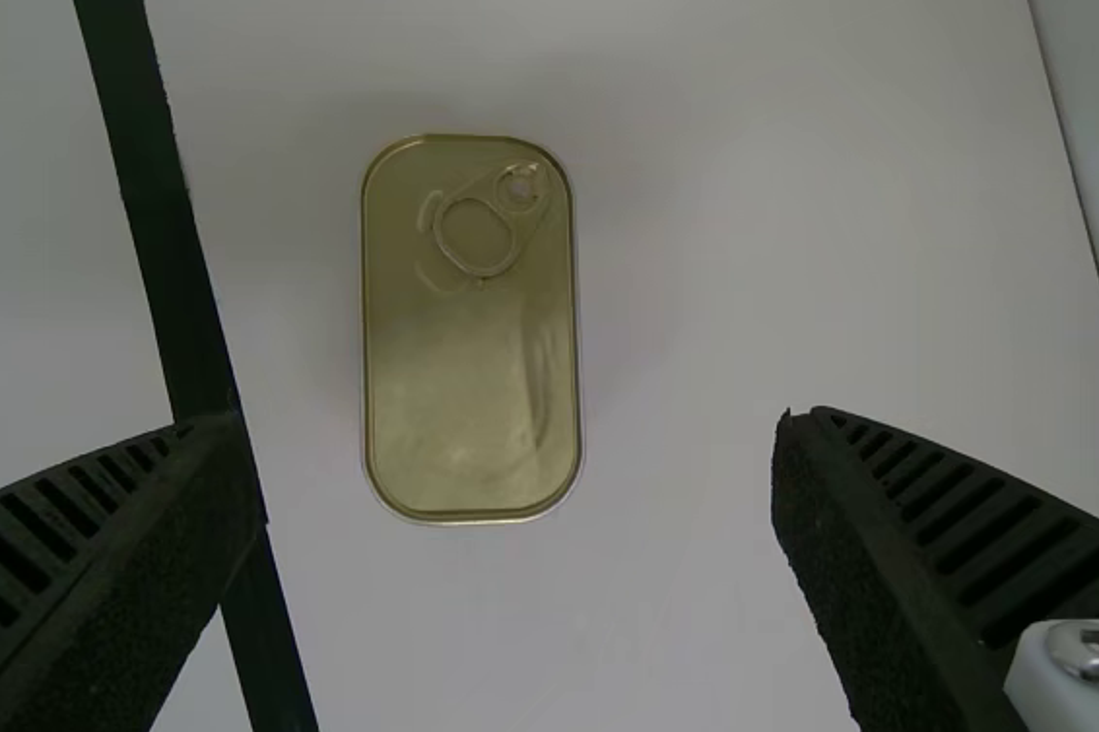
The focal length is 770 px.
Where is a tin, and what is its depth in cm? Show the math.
Position in the image: (470, 366)
Edges: (468, 134), (473, 520)
Size in pixels = √((473 − 468)² + (520 − 134)²) = 386 px
Real size ≈ 10.0 cm
Depth = focal length × real size / size in pixels = 770 × 10.0 / 386 = 19.9 cm
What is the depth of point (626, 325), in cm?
25.1
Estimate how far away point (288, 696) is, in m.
0.23
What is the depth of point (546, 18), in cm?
25.2
